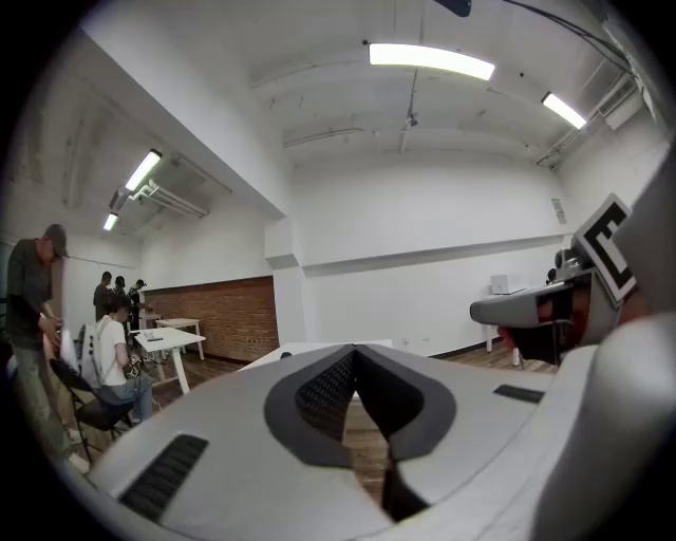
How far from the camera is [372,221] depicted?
1838 millimetres

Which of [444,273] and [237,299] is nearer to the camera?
[444,273]

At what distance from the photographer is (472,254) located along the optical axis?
70.01 inches

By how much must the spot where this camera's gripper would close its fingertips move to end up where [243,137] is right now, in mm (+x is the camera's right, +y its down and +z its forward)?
(-817, -1123, 839)

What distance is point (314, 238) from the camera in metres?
1.894

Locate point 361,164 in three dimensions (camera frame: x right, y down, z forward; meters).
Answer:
(0.254, -1.429, 1.930)

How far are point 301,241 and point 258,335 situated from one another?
141.8 centimetres

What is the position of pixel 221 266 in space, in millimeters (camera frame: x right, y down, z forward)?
(-1820, -37, 2046)

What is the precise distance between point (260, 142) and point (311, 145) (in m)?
0.756

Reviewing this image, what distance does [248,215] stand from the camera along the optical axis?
6.884 ft

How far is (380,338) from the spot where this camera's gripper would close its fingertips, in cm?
192.0

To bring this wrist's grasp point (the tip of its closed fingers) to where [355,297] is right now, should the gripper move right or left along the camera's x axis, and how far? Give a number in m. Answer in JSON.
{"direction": "right", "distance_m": 0.142}

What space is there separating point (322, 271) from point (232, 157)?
148.9 centimetres

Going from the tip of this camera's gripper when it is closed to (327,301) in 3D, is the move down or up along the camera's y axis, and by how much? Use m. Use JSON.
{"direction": "down", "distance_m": 0.348}

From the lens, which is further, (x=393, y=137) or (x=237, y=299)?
(x=237, y=299)

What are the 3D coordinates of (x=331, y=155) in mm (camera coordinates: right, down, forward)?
(-165, -1574, 1932)

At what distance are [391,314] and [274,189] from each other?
75.69 inches

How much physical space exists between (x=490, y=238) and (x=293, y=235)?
2.543 meters

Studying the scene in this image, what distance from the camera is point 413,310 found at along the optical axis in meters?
1.801

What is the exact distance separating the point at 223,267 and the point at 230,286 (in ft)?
0.999

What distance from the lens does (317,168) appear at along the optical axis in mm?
1995

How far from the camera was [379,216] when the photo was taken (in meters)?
1.834

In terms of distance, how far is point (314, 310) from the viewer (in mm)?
1942

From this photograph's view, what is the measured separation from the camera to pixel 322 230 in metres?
1.891
